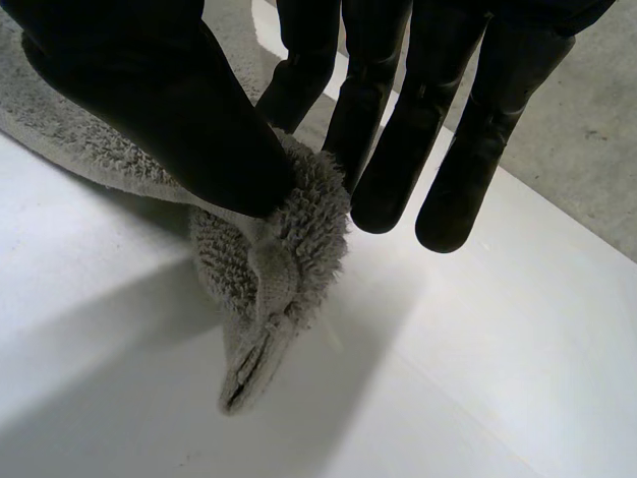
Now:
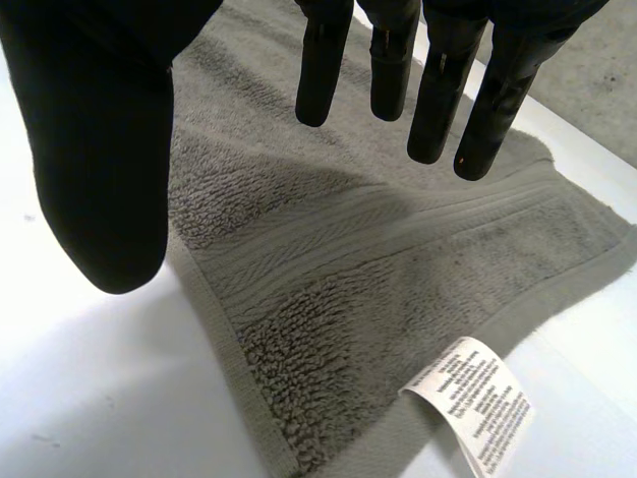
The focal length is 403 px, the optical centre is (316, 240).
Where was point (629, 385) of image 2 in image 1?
[462, 369]
